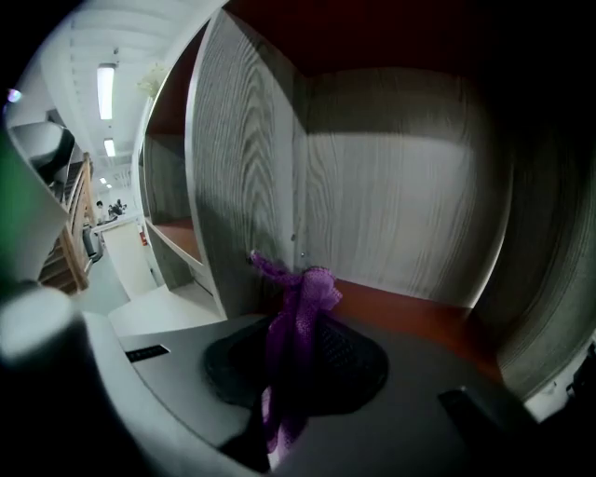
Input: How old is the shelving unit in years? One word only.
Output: Unknown
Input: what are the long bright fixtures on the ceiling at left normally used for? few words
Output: lighting the room
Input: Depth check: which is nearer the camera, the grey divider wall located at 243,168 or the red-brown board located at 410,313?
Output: the grey divider wall
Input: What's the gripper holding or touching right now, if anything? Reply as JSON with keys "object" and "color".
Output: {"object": "crumpled mesh-like fabric", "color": "purple"}
